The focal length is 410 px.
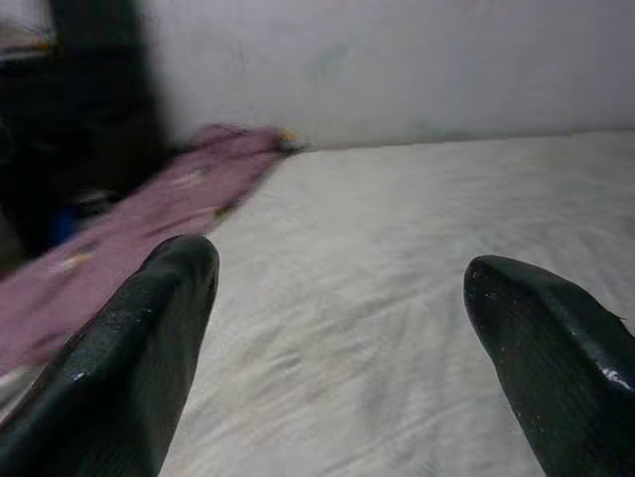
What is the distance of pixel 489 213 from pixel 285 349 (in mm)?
607

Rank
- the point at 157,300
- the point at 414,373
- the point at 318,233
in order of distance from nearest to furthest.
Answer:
the point at 157,300, the point at 414,373, the point at 318,233

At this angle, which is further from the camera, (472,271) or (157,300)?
(472,271)

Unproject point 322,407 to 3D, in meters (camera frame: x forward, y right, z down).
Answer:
(0.503, 0.002, 0.212)

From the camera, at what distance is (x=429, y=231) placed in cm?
89.4

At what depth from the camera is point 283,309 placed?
688 mm

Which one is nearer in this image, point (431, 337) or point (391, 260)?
point (431, 337)

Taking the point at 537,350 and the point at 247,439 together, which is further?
the point at 247,439

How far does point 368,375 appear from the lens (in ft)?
1.785

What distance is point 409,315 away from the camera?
648 millimetres

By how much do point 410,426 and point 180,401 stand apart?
452 mm

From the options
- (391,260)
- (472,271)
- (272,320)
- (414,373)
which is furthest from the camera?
(391,260)

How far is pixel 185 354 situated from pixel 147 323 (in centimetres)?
1.9

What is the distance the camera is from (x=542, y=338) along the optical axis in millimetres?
71

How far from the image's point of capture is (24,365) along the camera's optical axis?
0.616m

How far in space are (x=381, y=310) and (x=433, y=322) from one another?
8.4cm

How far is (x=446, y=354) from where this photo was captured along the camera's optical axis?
570 mm

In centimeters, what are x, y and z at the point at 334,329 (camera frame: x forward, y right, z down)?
(63.1, 2.2, 14.2)

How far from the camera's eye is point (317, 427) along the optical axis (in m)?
0.478

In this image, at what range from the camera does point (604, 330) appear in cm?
6.4

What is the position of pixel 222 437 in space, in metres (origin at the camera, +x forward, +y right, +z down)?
(0.476, -0.116, 0.236)

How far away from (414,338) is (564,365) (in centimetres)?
55.9
